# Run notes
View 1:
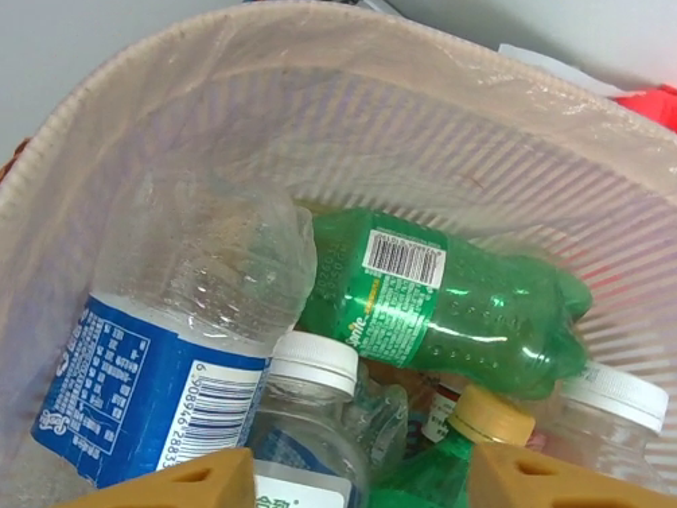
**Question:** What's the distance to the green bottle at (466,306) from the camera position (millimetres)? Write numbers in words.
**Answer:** Two hundred four millimetres.

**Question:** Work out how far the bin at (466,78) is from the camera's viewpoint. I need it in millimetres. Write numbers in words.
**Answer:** One hundred sixty-five millimetres.

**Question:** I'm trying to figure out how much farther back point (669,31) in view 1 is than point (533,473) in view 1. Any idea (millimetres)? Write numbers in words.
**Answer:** Three hundred seventy-one millimetres.

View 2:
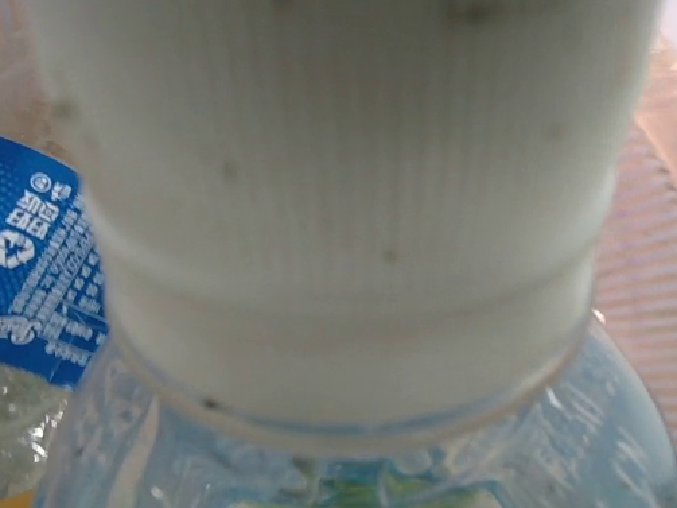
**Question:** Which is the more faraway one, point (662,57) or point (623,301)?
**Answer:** Point (623,301).

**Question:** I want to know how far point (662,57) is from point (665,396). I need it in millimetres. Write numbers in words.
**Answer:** One hundred ten millimetres.

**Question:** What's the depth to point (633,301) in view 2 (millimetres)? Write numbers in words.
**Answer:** One hundred ninety-one millimetres.

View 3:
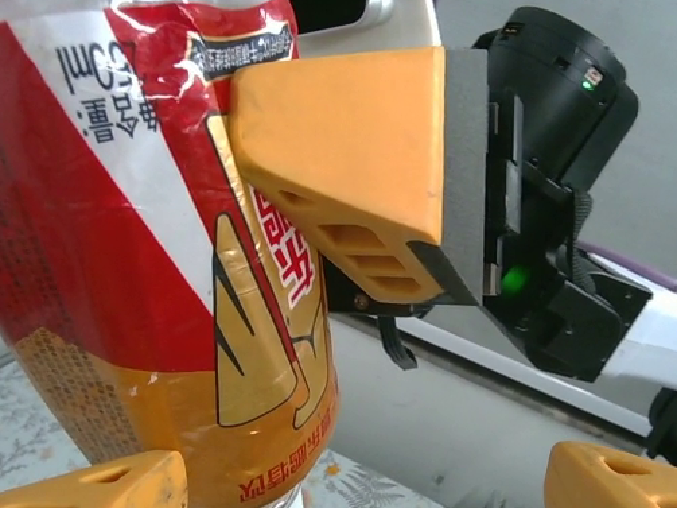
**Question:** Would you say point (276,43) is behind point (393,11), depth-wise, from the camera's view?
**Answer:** No.

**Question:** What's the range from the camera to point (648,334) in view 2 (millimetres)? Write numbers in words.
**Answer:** One hundred eighty-five millimetres.

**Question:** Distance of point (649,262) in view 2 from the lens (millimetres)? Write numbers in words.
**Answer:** One hundred eighty-seven millimetres.

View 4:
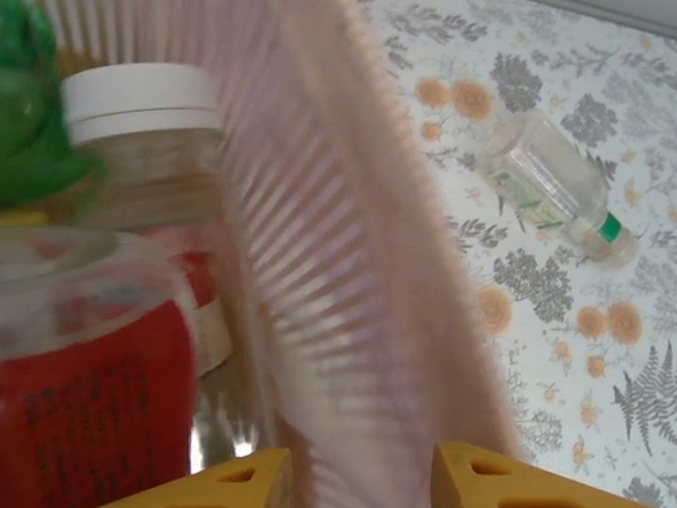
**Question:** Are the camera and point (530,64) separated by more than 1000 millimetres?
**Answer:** No.

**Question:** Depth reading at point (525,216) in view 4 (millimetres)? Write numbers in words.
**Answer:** Four hundred seventy-seven millimetres.

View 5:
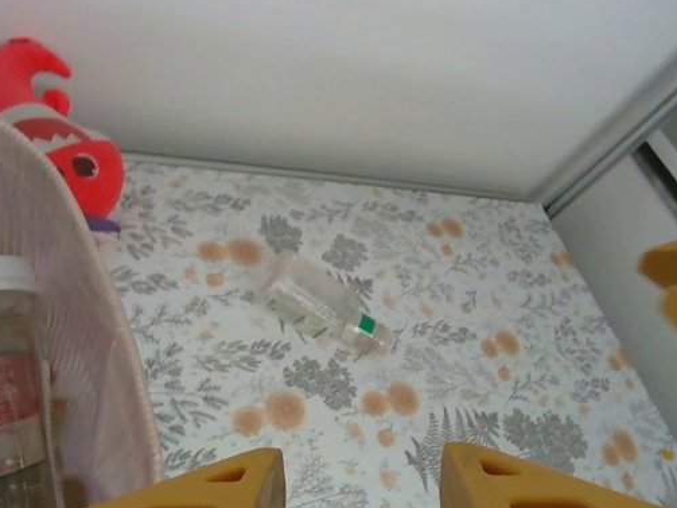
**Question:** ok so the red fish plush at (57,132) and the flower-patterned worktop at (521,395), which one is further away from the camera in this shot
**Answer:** The flower-patterned worktop.

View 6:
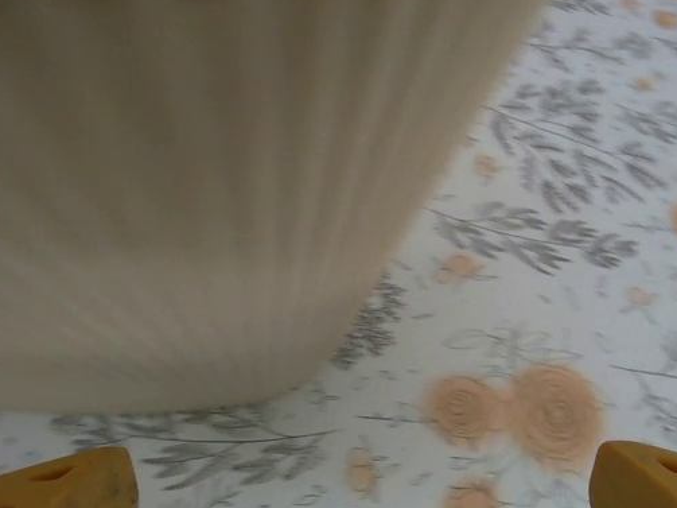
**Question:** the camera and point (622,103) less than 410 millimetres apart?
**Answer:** Yes.

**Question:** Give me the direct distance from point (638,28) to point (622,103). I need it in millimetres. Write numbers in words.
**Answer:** Seventy-two millimetres.

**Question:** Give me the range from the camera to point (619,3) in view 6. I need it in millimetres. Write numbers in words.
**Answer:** Three hundred fifty-seven millimetres.

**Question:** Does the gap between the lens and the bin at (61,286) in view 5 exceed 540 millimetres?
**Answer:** No.

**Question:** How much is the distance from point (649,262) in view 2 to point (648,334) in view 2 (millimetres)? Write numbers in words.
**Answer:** Twenty-six millimetres.

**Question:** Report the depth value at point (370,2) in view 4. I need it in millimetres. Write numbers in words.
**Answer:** Four hundred seventy-nine millimetres.

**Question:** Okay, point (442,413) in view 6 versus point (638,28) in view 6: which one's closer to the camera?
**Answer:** Point (442,413) in view 6.

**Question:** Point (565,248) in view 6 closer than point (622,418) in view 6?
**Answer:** No.

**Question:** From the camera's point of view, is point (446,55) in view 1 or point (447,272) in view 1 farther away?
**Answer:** Point (447,272) in view 1.

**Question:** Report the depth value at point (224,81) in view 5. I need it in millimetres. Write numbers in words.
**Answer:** Six hundred fifty millimetres.

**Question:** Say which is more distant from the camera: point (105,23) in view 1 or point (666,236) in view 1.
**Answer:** Point (105,23) in view 1.

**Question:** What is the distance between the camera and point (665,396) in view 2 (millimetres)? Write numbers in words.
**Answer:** One hundred seventy-six millimetres.

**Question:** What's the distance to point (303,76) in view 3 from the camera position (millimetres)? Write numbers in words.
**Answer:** Eighty-three millimetres.

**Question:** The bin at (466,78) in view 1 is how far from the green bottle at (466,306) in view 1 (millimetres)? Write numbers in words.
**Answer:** Eighty-five millimetres.

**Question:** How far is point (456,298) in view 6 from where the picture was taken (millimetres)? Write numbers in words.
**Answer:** Two hundred forty-five millimetres.

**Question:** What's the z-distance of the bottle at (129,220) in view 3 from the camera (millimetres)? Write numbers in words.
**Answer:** Sixty-eight millimetres.

